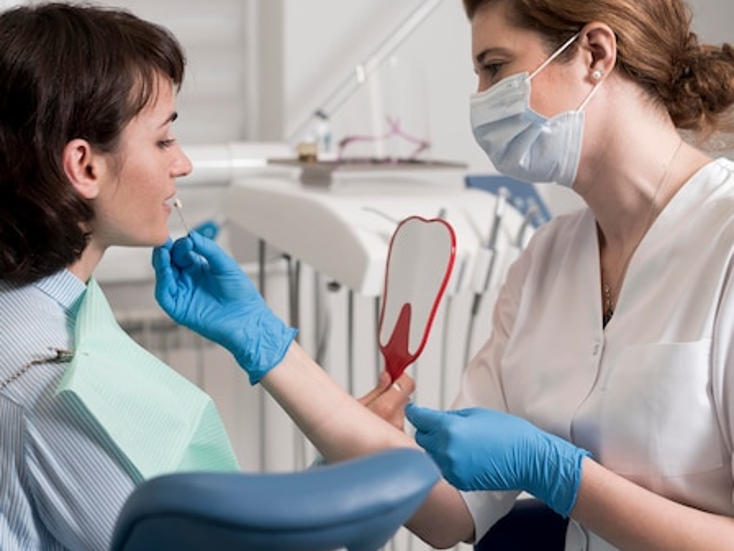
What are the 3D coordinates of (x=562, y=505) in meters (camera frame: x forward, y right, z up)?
(1.28, 0.21, -0.24)

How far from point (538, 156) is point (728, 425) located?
1.20ft

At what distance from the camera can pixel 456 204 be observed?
2.07 meters

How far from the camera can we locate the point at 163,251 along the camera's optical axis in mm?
1368

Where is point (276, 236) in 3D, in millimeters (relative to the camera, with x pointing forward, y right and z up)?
(2208, -169, 71)

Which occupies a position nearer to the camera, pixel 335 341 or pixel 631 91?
pixel 631 91

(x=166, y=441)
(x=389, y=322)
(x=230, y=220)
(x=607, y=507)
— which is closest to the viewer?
(x=166, y=441)

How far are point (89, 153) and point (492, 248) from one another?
0.95m

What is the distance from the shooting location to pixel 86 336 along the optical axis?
1.07 m

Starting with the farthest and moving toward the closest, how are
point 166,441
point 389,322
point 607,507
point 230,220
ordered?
point 230,220, point 389,322, point 607,507, point 166,441

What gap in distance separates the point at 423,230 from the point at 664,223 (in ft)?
1.05

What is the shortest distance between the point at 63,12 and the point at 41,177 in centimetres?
16

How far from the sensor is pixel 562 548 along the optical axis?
148cm

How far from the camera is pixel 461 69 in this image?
2823 mm

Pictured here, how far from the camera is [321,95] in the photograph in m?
2.73

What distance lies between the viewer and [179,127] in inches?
110

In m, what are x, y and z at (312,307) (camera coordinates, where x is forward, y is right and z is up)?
(2.79, -0.13, -0.07)

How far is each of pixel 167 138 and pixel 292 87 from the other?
4.93 feet

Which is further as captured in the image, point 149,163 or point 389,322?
point 389,322

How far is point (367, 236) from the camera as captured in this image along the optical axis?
1.90m

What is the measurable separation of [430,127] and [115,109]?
144 centimetres

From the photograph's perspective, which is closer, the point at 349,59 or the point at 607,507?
the point at 607,507

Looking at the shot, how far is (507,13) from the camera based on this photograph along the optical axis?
4.54 feet
